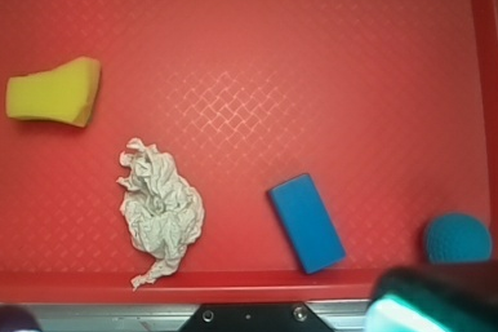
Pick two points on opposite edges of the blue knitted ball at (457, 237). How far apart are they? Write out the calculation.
Actual size ≈ 4.4 cm
Edge pixels: (423, 237), (490, 237)
Size in pixels = 490 − 423 = 67 px
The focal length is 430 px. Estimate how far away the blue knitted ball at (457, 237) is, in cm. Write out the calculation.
Distance from the camera = focal length × actual size / size in pixels = 430 × 4.4 / 67 = 28.2 cm
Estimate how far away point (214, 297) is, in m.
0.27
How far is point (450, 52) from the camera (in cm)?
29.4
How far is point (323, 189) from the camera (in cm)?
28.6
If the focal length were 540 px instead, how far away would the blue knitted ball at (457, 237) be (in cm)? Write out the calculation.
Distance from the camera = focal length × actual size / size in pixels = 540 × 4.4 / 67 = 35.5 cm
